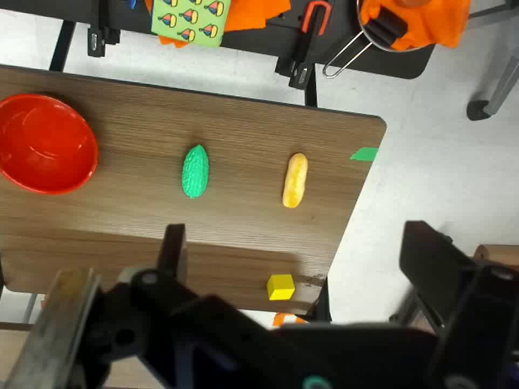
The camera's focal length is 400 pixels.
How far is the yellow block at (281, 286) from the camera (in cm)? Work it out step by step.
True size ≈ 5.5 cm
Edge pixels: (267, 287), (294, 286)
Apparent size = sqrt((294 - 267)^2 + (287 - 286)^2) = 27 px
Depth = focal length * true size / apparent size = 400 * 5.5 / 27 = 81.5 cm
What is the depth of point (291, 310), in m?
0.870
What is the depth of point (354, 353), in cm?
8.8
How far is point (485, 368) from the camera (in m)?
0.072
